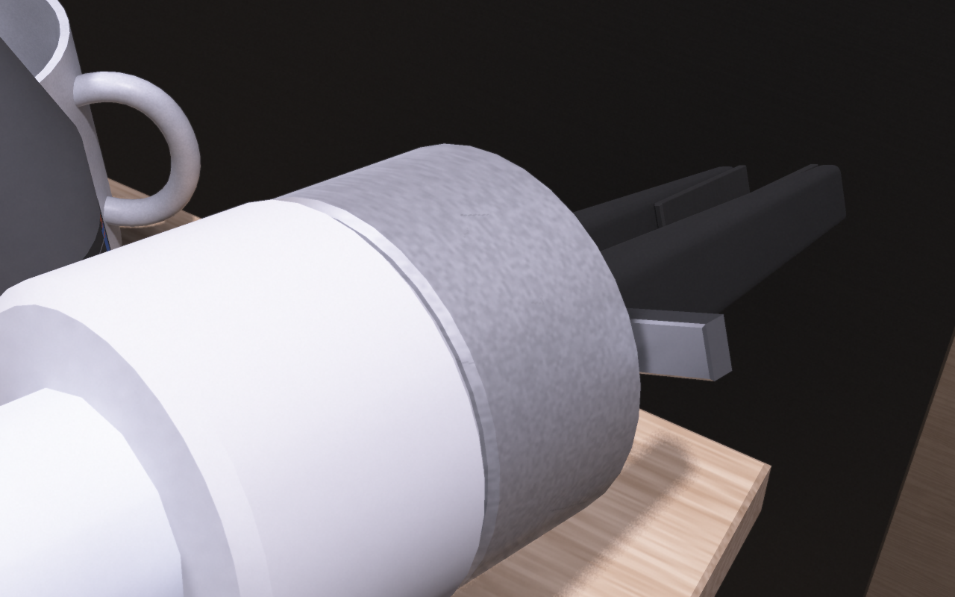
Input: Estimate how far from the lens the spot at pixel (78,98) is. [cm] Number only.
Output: 51.2
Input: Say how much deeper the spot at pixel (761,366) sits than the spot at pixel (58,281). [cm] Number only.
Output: 79.8
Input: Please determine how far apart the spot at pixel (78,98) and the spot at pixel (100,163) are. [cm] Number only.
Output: 3.9
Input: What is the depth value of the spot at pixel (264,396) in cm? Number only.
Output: 20.9
